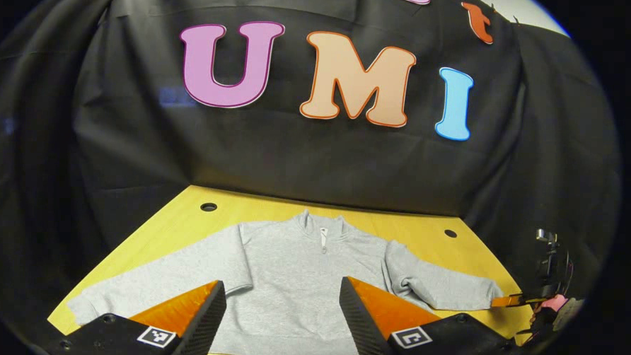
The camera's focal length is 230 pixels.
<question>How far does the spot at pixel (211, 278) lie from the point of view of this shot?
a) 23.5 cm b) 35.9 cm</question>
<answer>b</answer>
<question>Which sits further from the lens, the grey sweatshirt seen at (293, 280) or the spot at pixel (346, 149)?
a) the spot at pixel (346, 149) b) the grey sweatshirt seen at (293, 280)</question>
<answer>a</answer>
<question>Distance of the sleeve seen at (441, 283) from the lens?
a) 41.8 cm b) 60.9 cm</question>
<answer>a</answer>
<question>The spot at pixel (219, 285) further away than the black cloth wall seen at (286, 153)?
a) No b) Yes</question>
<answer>a</answer>
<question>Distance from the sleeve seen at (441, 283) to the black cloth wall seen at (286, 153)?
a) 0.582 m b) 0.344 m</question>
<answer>a</answer>
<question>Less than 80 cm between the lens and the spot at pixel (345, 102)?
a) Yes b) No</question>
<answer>a</answer>
